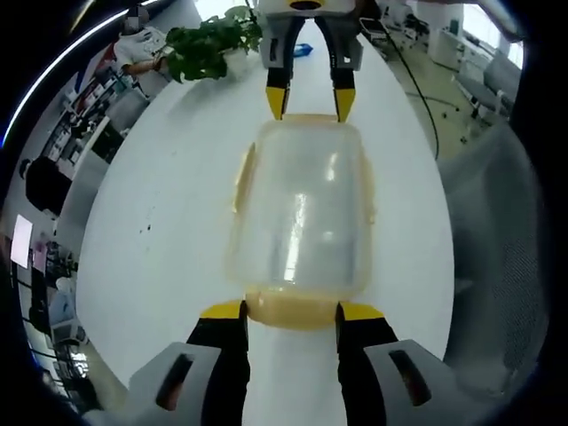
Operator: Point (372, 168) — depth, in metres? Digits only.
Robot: 0.291
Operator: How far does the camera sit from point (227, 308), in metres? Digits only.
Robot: 0.094
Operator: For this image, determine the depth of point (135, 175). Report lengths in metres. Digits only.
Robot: 0.448
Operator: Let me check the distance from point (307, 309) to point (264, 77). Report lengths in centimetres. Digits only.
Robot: 63.1
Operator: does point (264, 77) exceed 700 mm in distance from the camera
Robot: nope
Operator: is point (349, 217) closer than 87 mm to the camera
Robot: nope
